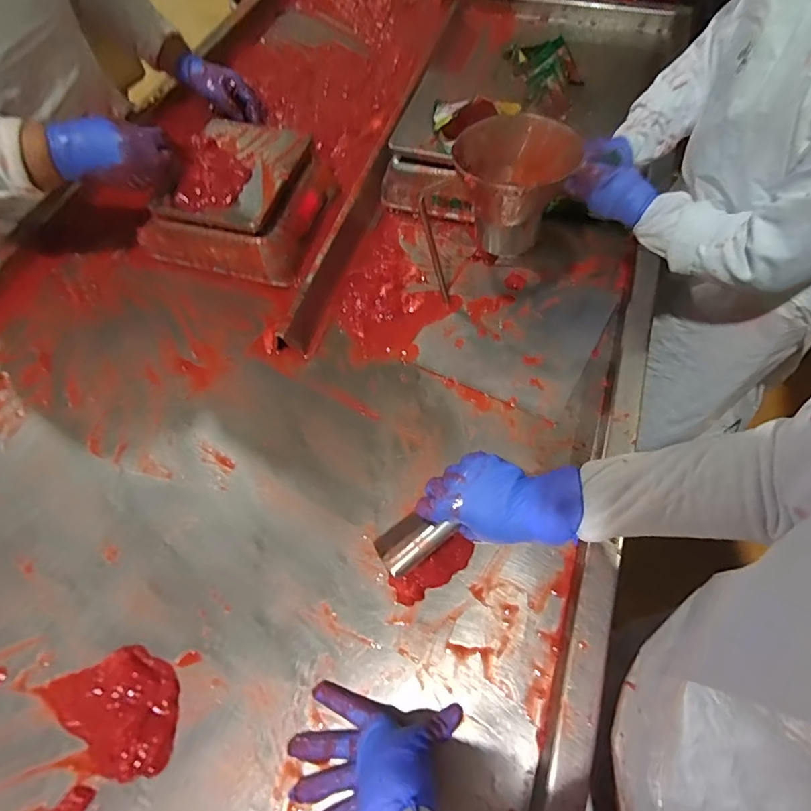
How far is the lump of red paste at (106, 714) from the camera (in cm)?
52.5
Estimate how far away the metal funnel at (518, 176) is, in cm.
56.7
